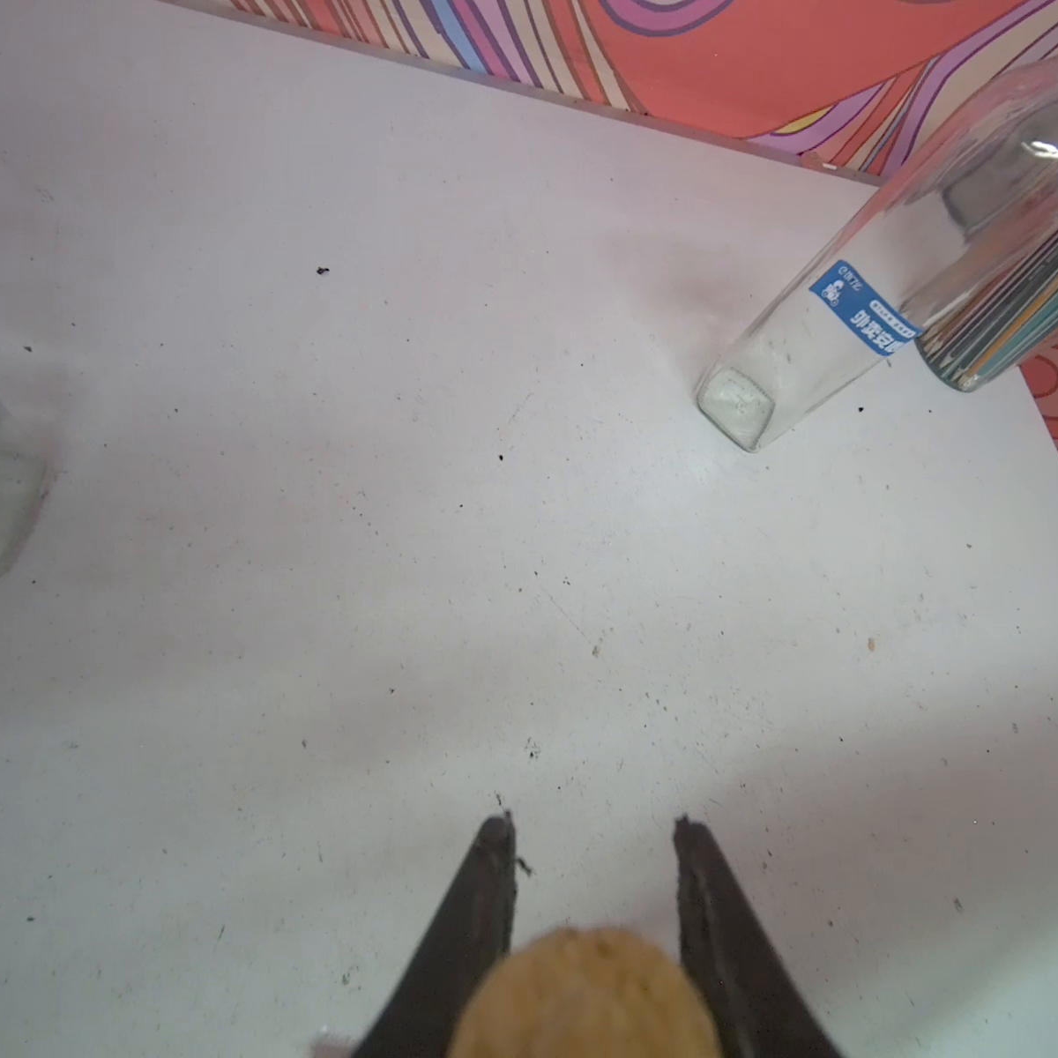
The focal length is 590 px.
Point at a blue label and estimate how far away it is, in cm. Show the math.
Location: (845, 292)
Edge pixels: (824, 274), (904, 346)
Size in pixels = sqrt((904 - 824)^2 + (346 - 274)^2) = 108 px
True size ≈ 4.9 cm
Depth = focal length * true size / size in pixels = 590 * 4.9 / 108 = 26.8 cm
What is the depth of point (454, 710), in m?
0.25
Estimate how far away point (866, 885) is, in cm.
30.4
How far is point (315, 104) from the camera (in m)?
0.33
